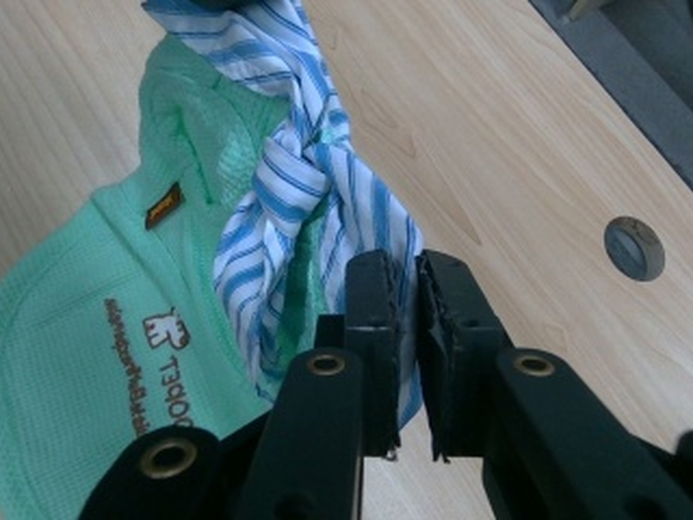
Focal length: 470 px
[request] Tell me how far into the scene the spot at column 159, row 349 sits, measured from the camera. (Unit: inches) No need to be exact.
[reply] 9 inches, roughly.
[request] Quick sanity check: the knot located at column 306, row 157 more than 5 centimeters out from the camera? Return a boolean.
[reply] True
